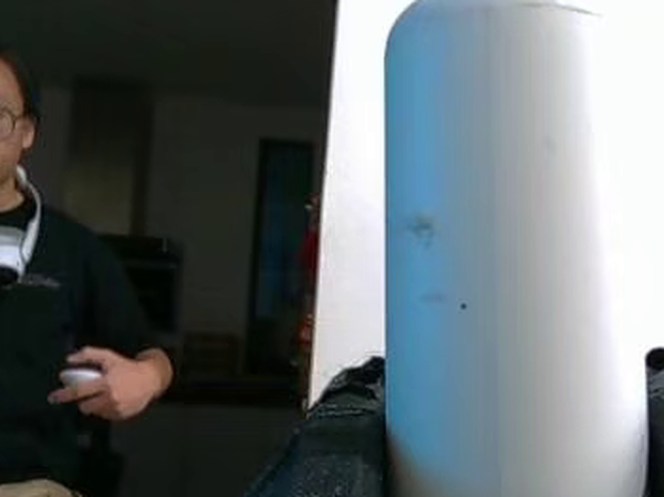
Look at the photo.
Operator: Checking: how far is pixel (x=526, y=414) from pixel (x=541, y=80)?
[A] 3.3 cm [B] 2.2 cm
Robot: [A]
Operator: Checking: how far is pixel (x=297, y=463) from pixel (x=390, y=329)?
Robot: 1.6 cm.
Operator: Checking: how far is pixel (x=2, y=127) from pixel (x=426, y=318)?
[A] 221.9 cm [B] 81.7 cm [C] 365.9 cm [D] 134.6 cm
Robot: [D]
